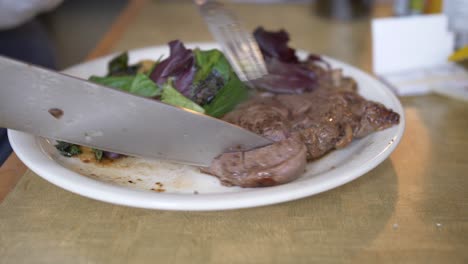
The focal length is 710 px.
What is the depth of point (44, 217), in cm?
46.8
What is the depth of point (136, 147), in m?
0.482
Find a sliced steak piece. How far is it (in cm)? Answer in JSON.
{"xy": [298, 131], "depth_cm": 51.1}
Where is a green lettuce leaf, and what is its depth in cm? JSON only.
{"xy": [130, 84], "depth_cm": 56.6}
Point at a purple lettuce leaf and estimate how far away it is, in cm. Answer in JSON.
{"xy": [285, 64], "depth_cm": 60.9}
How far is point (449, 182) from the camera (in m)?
0.507
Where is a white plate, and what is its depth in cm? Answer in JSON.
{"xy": [188, 178], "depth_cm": 49.8}
